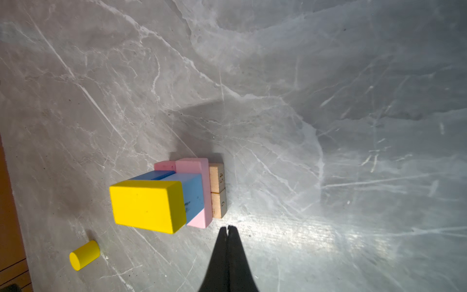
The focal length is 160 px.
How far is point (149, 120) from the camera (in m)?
0.208
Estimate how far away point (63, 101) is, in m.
0.286
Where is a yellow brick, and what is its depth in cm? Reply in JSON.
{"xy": [148, 205], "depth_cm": 11.3}
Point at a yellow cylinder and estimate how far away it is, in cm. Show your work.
Position in the image: (86, 253)
Edges: (80, 247), (89, 263)
Size in the image = √((89 − 80)² + (263 − 247)²) = 18 px
Real size ≈ 3.0 cm
Depth = focal length × real size ÷ size in the image = 160 × 3.0 ÷ 18 = 26.7 cm
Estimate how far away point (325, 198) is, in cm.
13.6
